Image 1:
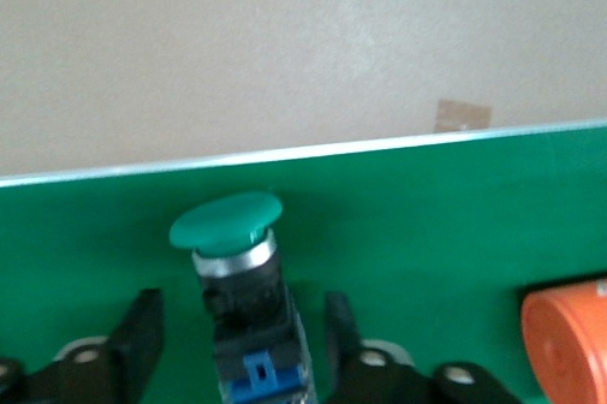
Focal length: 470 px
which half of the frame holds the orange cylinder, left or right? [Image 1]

right

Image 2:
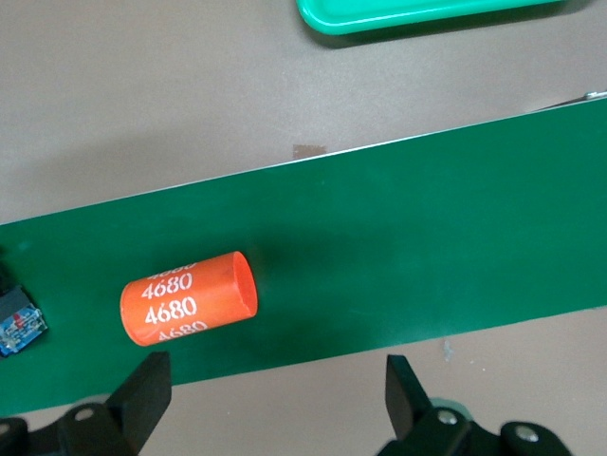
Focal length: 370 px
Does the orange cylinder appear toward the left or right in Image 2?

left

